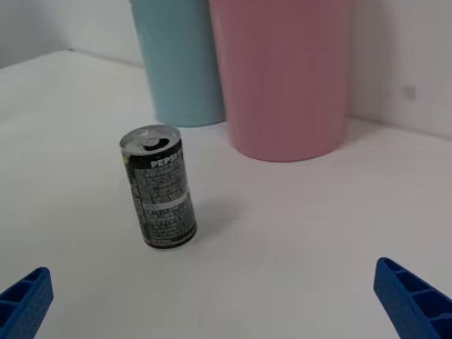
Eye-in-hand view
How wide must the gripper open to fit around the can in m? Digits only.
0.049
Next: overall length of the can. I need it in m. Digits only.
0.113
